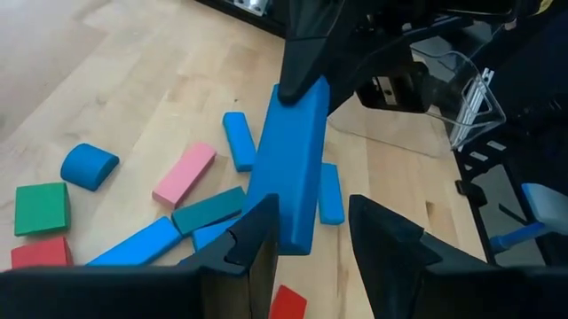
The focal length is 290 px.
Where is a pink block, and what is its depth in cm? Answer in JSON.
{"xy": [192, 165], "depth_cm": 28.8}
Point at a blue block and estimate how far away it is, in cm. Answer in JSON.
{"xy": [240, 137], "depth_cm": 32.9}
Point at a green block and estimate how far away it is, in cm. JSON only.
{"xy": [42, 199], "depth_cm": 21.5}
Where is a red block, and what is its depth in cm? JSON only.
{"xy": [48, 252], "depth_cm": 20.0}
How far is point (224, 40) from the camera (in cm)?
44.0
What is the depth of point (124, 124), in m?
0.300
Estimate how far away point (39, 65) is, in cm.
30.0
